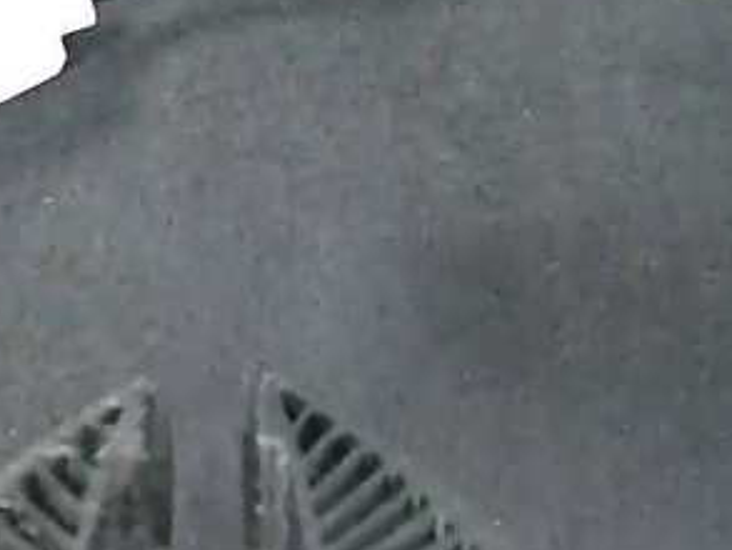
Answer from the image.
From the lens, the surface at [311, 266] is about 209 mm away.
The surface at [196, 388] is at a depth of 204 mm.
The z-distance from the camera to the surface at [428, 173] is 214 mm.
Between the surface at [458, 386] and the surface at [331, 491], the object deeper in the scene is the surface at [458, 386].
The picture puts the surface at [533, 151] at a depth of 216 mm.
